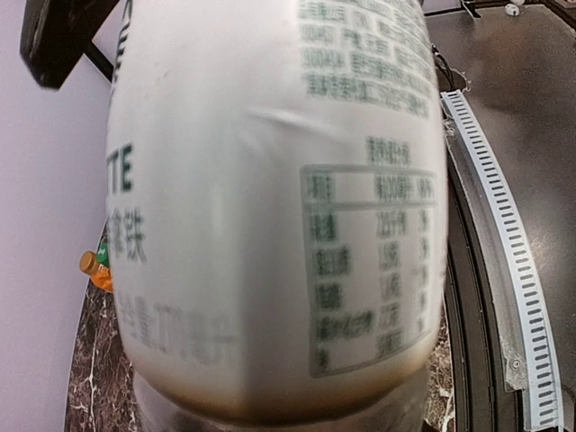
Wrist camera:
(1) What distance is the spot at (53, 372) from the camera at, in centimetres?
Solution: 48.5
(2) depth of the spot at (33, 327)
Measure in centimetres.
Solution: 47.6
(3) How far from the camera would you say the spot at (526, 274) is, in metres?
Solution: 0.284
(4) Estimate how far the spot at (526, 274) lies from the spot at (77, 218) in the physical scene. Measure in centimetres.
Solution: 87.2
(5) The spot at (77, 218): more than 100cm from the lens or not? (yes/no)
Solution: No
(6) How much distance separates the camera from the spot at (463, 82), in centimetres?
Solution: 46.2
